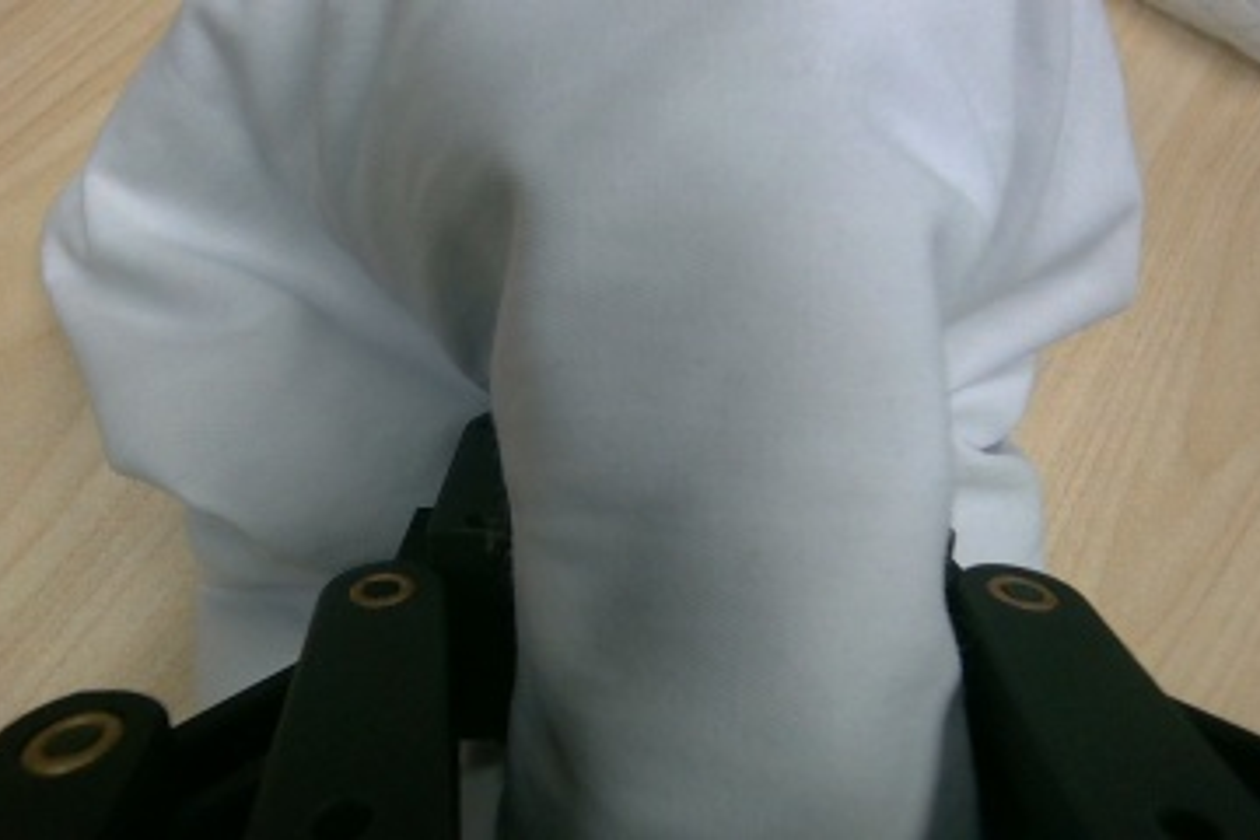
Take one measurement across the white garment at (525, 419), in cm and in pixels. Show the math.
Physical size ≈ 13.1 cm
Edges: (99, 419), (1016, 419)
Size in pixels = 1016 − 99 = 917 px
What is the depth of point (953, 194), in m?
0.07
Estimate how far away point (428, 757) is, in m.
0.05
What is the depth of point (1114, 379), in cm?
14.3
